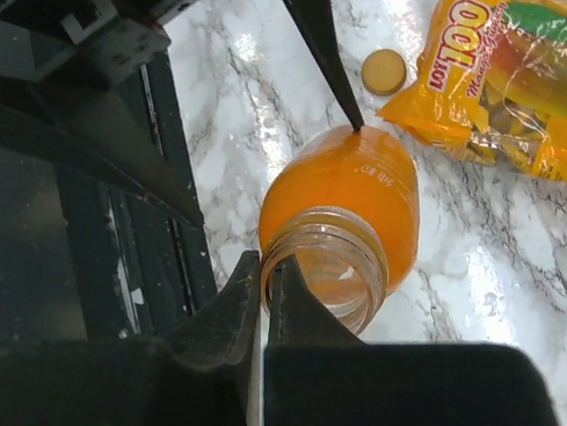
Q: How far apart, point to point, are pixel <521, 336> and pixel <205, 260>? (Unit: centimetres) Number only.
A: 29.7
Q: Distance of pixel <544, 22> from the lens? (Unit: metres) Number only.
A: 0.304
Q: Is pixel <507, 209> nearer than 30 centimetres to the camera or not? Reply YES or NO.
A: NO
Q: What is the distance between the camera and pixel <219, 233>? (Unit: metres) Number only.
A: 0.454
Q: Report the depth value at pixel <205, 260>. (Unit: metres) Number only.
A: 0.466
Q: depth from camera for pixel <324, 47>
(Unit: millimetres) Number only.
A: 168
